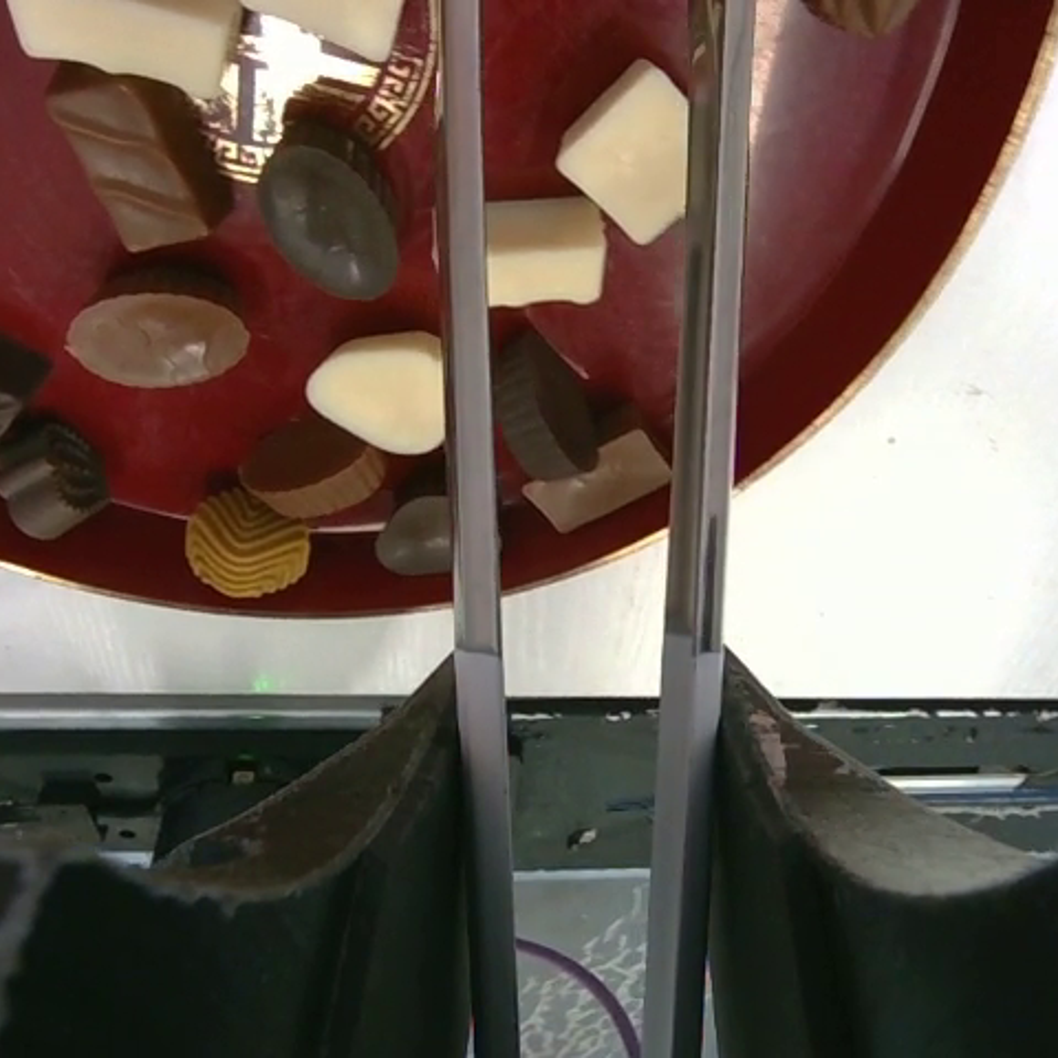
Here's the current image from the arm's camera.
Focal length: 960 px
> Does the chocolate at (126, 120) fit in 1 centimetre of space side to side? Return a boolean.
false
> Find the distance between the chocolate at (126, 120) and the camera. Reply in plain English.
Estimated at 17.7 centimetres.
